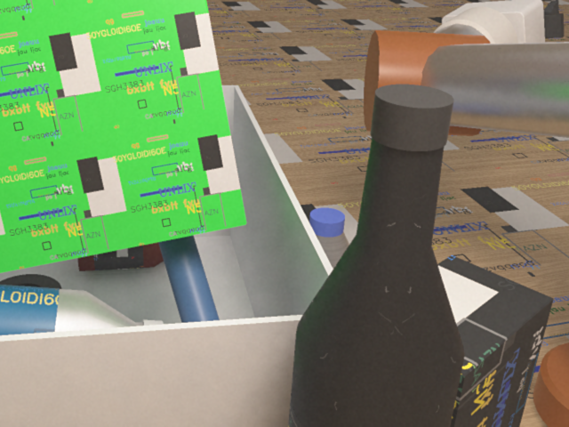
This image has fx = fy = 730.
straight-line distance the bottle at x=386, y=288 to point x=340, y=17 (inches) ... 65.4
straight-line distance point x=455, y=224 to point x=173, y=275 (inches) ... 18.1
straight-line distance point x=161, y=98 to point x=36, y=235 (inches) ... 4.4
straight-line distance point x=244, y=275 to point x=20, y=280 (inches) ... 8.2
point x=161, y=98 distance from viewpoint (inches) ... 17.3
